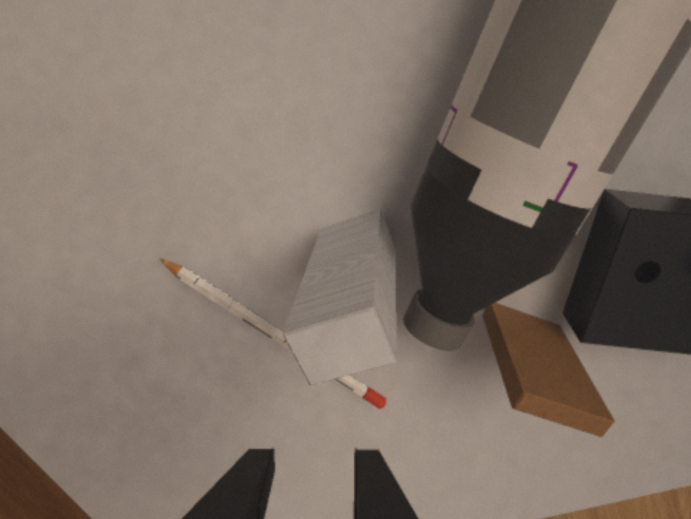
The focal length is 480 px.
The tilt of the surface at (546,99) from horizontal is 19 degrees.
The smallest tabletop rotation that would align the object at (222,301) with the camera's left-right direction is 37 degrees.
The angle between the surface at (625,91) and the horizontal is 18 degrees.
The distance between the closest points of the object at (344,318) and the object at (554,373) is 5.8 cm.
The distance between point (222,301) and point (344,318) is 12.4 cm.
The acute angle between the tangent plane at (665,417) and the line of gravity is 90 degrees.
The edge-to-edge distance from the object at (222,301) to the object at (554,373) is 7.6 cm.
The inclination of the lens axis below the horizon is 65 degrees.
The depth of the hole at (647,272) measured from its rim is 0.8 cm.
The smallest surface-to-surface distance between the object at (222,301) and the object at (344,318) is 5.0 cm.
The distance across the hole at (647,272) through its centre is 1.1 cm.
